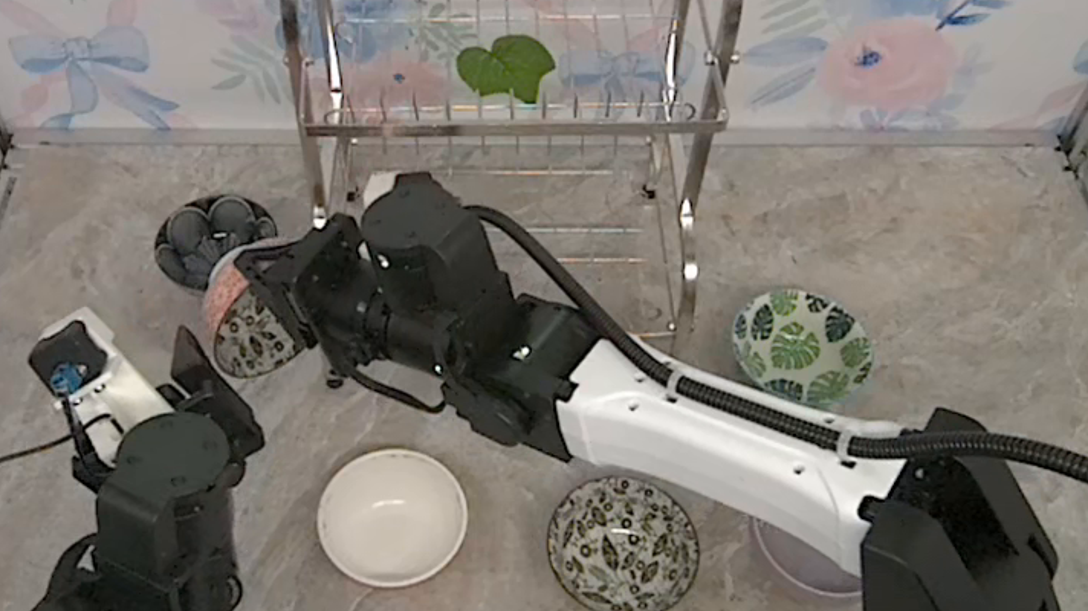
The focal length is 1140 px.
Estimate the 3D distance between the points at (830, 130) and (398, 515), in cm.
67.5
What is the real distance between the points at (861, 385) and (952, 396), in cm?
11.5
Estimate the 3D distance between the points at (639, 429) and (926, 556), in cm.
15.6
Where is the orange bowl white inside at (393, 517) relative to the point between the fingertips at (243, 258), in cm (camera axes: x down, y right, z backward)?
21.1, 9.8, -12.1
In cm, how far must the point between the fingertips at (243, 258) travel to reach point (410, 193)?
19.7
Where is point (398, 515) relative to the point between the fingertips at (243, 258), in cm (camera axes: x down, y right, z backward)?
20.9, 10.2, -11.7
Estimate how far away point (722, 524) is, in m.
0.954
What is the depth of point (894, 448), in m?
0.542
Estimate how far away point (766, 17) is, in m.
1.156
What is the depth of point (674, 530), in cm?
90.5
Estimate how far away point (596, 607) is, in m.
0.893
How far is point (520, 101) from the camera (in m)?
0.877
